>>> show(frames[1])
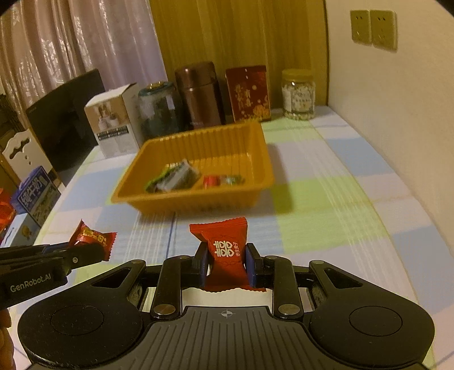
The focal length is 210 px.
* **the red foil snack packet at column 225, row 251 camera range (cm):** 13.1
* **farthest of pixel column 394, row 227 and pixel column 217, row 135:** pixel column 217, row 135
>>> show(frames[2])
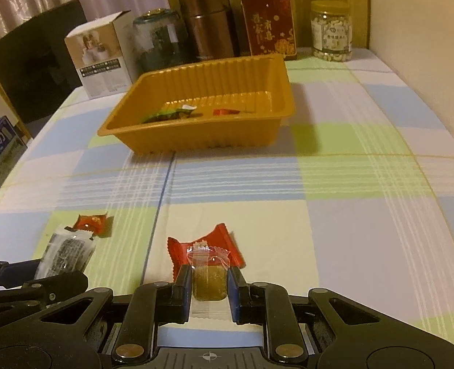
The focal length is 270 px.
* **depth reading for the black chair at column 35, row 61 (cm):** 68.4
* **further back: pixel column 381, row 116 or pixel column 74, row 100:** pixel column 74, row 100
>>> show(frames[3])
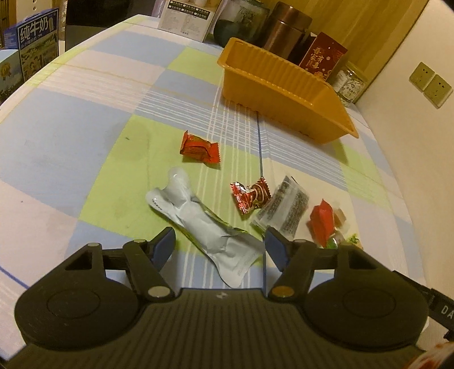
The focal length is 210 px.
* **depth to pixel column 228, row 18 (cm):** 43.7
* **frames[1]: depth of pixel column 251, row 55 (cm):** 52.1
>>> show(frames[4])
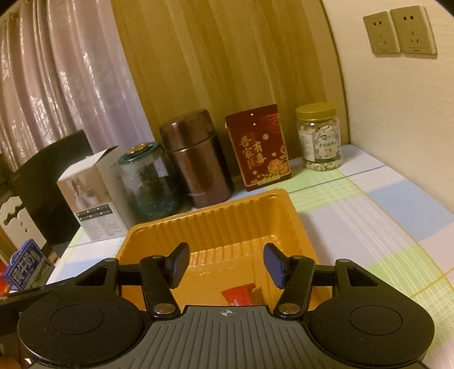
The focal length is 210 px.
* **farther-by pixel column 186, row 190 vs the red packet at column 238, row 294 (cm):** 23.0
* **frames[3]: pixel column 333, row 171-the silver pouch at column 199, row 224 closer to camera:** silver pouch at column 199, row 224
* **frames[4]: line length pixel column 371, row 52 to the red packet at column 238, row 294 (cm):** 50.7
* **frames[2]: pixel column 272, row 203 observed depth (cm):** 30.3
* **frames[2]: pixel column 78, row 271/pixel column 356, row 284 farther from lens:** pixel column 356, row 284
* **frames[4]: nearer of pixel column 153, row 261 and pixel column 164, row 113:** pixel column 153, row 261
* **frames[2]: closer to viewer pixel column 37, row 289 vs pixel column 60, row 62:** pixel column 37, row 289
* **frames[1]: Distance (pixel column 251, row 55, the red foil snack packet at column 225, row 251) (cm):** 59.8
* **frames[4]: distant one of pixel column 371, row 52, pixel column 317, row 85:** pixel column 317, row 85
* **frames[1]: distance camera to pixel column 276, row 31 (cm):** 46.6
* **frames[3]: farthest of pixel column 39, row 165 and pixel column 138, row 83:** pixel column 138, row 83
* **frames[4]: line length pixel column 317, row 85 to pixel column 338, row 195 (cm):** 28.9
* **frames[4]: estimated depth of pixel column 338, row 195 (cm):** 35.9
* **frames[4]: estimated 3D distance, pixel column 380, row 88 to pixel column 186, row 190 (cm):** 48.6
